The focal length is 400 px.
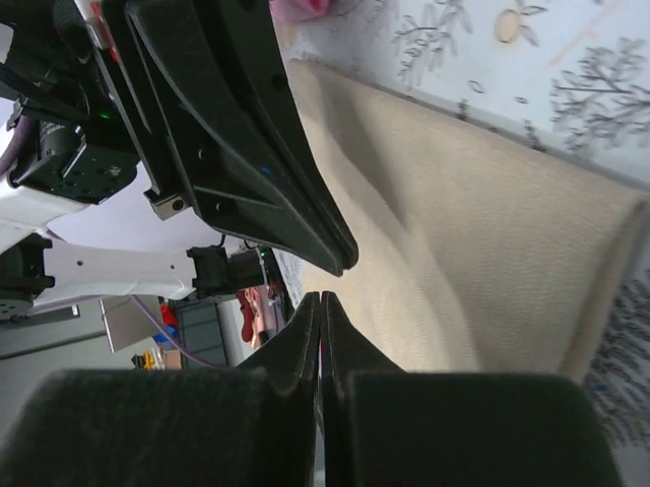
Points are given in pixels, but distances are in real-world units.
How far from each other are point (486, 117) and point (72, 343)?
11.638 ft

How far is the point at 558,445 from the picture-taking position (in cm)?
3.0

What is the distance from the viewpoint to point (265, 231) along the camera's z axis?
0.602ft

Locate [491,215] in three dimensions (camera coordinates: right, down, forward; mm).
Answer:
(52, -10, 124)

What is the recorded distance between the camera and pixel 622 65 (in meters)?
0.080

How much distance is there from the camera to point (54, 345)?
2962mm

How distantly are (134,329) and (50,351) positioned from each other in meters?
2.288

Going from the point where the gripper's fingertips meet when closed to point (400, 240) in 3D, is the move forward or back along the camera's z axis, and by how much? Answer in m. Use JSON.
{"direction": "forward", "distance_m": 0.038}

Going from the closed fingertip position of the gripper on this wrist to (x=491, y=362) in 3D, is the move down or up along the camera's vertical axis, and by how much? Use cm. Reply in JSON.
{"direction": "down", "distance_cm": 2.0}

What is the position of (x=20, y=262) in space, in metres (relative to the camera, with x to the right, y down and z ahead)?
(-0.319, 0.015, 0.413)

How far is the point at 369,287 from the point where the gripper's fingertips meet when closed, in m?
0.093

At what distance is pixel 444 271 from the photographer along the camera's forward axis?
0.508 feet

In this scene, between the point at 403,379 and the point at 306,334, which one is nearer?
the point at 403,379

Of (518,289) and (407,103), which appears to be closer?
(518,289)

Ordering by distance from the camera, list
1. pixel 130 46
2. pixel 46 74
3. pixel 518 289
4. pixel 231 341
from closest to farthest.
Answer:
pixel 518 289 < pixel 130 46 < pixel 46 74 < pixel 231 341

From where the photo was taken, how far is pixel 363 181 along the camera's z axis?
213 millimetres

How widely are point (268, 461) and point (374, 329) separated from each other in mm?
207

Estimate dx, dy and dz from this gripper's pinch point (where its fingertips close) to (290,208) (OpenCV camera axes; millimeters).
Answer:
(-12, -35, 10)

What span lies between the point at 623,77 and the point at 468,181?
54mm

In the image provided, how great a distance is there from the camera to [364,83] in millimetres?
194

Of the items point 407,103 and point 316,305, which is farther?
point 407,103

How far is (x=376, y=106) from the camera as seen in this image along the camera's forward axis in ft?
0.587

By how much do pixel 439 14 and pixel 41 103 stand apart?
205 millimetres

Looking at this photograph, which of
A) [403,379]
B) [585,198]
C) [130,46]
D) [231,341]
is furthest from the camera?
[231,341]

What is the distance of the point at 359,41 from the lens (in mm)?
191

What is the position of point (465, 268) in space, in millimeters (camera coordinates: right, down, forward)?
(50, 7, 141)

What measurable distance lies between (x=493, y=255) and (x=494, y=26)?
0.217ft
